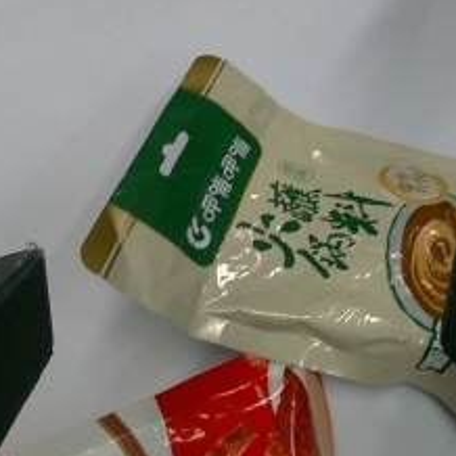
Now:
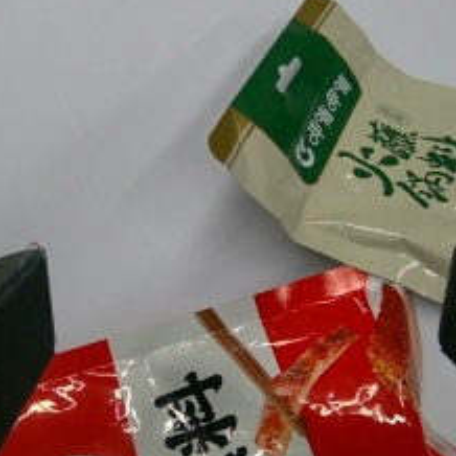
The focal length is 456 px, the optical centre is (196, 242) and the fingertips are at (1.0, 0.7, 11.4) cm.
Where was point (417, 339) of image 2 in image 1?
[327, 426]
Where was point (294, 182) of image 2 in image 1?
[186, 271]
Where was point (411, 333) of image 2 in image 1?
[315, 422]
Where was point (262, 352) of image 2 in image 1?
out of view
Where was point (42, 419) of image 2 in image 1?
out of view
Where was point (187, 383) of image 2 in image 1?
out of view
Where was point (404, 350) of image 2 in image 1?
[304, 446]
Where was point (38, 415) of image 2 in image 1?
out of view
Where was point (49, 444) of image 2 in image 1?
out of view
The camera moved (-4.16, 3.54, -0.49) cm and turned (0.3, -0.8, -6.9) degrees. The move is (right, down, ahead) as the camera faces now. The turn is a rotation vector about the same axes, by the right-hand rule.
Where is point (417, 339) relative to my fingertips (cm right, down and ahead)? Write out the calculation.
In image 1: (327, 426)
Lens distortion: small
With the camera's turn undone = (327, 426) rotated by (-0.3, 0.8, 6.9) degrees = (311, 444)
Disparity in x = 311 - 417 = -106 px
Pixels from centre = 311 - 196 = 115 px
Depth = (focal length × move right - pixels from centre × move ahead) / disparity = (456 × (-4.16) - 115 × (-0.49)) / (-106) = (-1896.96 - (-56.35)) / (-106) = -1840.61 / (-106) = 17.4 cm
Right of the camera = (x - centre x) × depth / focal length = (417 - 196) × 17.4 / 456 = 8.4 cm
Down from the camera = (y - centre y) × depth / focal length = (339 - 242) × 17.4 / 456 = 3.7 cm
From the fingertips = (right, down, depth) - fingertips = (8.4, 3.7, 17.4) - (1.0, 0.7, 11.4) = (7.4, 3.0, 6.0) cm
Would the fingertips close on that exact spot? no
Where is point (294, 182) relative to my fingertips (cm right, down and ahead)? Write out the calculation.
In image 1: (186, 271)
Lens distortion: small
With the camera's turn undone = (186, 271) rotated by (-0.3, 0.8, 6.9) degrees = (189, 272)
Disparity in x = 189 - 294 = -105 px
Pixels from centre = 189 - 196 = -7 px
Depth = (focal length × move right - pixels from centre × move ahead) / disparity = (456 × (-4.16) - (-7) × (-0.49)) / (-105) = (-1896.96 - 3.43) / (-105) = -1900.39 / (-105) = 18.1 cm
Right of the camera = (x - centre x) × depth / focal length = (294 - 196) × 18.1 / 456 = 3.9 cm
Down from the camera = (y - centre y) × depth / focal length = (182 - 242) × 18.1 / 456 = -2.4 cm
From the fingertips = (right, down, depth) - fingertips = (3.9, -2.4, 18.1) - (1.0, 0.7, 11.4) = (2.9, -3.1, 6.7) cm
Would the fingertips close on that exact spot? no
